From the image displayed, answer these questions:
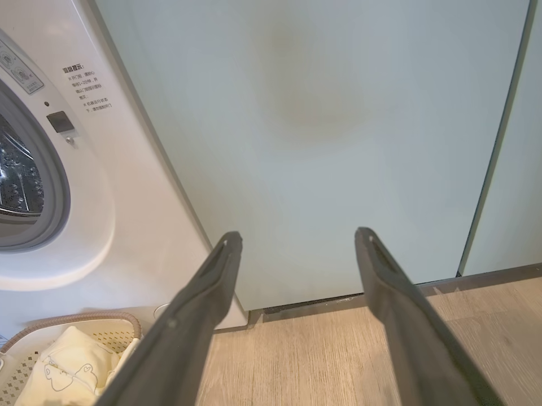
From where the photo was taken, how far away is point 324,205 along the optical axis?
0.389m

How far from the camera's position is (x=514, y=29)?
25.5 cm

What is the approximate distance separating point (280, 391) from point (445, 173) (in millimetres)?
459

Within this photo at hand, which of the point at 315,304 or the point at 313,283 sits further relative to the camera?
the point at 315,304

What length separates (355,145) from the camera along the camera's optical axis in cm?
33.3

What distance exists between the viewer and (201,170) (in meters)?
0.354

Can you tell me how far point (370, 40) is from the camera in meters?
0.265

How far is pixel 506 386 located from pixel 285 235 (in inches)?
17.66

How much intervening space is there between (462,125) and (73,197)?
1.730ft

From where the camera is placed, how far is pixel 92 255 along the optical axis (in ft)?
1.515

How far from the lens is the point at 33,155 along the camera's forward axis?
1.188 feet

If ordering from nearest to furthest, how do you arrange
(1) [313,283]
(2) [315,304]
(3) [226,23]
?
(3) [226,23] < (1) [313,283] < (2) [315,304]

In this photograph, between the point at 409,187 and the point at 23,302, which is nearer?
the point at 409,187

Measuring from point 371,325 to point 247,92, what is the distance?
505 mm

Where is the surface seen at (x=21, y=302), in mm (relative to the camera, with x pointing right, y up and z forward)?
(-457, -183, 527)

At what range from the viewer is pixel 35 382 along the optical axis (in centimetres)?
46.5

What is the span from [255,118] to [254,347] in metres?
0.465

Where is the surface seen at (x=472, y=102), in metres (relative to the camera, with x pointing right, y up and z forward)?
(0.239, 0.121, 0.301)

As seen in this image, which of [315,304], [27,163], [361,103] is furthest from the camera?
[315,304]

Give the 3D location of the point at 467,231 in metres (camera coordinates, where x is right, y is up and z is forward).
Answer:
(0.329, -0.048, 0.427)

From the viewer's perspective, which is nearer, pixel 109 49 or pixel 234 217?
pixel 109 49

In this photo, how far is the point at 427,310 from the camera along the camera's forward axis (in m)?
0.064

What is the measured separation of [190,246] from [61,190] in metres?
0.187
